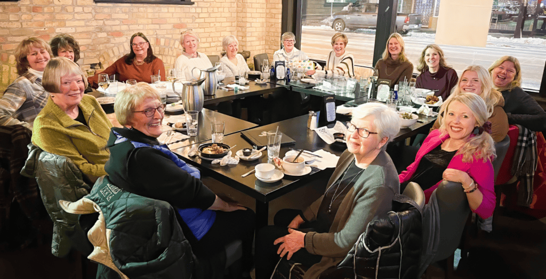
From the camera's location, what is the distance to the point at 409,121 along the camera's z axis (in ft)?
9.51

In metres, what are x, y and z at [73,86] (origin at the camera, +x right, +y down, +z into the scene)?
(-1.10, -0.29, 2.12)

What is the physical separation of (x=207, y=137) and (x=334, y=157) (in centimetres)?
88

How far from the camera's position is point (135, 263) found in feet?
4.90

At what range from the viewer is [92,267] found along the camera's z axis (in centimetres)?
241

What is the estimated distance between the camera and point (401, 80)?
4.33 m

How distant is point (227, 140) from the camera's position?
2.55 metres

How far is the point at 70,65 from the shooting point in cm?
217

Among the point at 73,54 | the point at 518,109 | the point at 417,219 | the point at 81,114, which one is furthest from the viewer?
the point at 73,54

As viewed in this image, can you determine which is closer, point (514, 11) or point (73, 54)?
point (73, 54)

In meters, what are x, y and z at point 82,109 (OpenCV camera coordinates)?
(-1.13, -0.18, 2.27)

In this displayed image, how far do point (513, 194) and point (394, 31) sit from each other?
3017 millimetres

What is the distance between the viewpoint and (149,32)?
5438 millimetres

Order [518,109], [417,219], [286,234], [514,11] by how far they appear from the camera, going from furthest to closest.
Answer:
[514,11] > [518,109] > [286,234] > [417,219]

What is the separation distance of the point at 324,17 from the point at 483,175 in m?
5.03

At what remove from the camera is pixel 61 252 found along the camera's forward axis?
6.35 feet

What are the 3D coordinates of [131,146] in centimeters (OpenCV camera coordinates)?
(-59, 3, 161)

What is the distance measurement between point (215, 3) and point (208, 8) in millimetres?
175

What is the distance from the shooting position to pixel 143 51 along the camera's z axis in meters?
4.36

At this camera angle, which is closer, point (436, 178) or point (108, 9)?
point (436, 178)

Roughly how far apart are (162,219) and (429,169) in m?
1.47

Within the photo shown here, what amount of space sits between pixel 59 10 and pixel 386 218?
466 centimetres

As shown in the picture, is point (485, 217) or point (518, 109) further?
point (518, 109)
